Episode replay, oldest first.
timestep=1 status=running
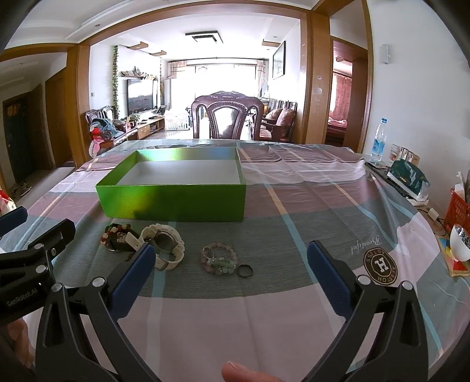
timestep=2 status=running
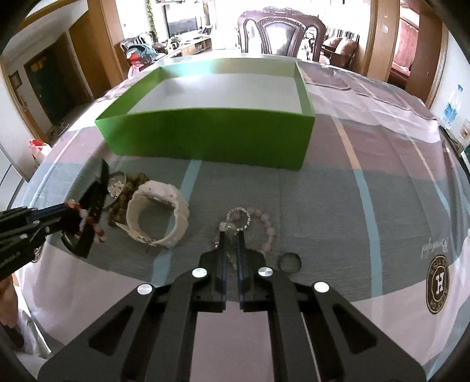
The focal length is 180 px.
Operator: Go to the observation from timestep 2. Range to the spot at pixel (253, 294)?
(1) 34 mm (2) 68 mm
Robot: (2) 68 mm
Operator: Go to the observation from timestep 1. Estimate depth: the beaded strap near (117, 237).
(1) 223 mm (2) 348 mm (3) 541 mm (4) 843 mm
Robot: (1) 223 mm
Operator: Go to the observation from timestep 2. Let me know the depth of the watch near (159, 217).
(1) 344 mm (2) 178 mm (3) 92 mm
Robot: (2) 178 mm
